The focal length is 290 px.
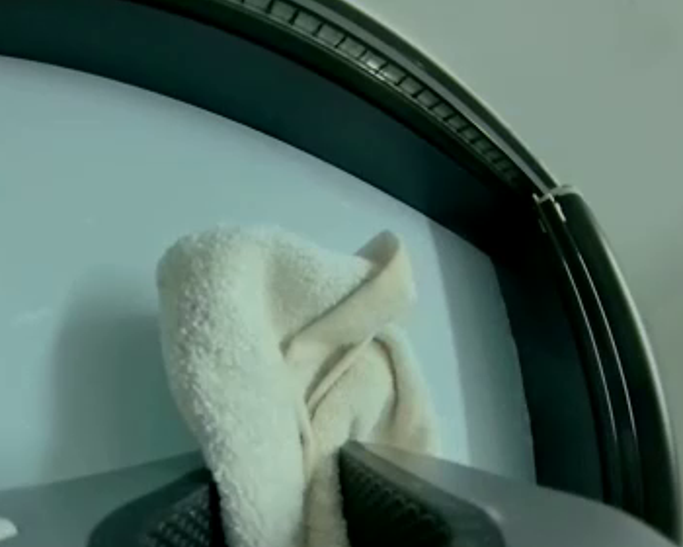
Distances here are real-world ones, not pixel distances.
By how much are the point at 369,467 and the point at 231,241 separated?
81mm

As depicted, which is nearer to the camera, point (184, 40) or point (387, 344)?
point (387, 344)

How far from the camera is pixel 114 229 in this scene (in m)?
0.11

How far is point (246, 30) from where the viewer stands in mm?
144

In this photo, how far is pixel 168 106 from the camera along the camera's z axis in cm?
16.3

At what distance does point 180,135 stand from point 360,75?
120 millimetres

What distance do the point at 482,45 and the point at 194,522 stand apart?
0.36m

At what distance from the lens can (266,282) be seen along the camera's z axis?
9.4 centimetres

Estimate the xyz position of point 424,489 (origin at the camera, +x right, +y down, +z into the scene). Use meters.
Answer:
(0.021, 0.051, 0.061)

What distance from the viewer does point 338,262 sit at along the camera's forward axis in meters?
0.10

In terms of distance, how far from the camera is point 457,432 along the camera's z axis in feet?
0.58

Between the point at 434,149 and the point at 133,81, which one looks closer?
the point at 133,81

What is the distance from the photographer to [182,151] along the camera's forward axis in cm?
15.4

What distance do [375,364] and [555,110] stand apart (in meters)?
0.34

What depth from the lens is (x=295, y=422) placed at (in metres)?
0.08

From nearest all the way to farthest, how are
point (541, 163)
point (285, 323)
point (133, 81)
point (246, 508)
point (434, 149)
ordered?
1. point (246, 508)
2. point (285, 323)
3. point (133, 81)
4. point (434, 149)
5. point (541, 163)

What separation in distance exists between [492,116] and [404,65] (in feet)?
0.42

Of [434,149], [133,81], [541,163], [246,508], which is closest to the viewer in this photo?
[246,508]

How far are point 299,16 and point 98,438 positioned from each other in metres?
0.23

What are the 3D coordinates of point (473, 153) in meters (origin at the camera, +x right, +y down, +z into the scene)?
(0.108, -0.097, 0.225)

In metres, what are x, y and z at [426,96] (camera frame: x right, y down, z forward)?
(0.060, -0.122, 0.188)

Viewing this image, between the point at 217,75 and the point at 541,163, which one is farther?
the point at 541,163

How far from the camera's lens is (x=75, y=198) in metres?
0.10
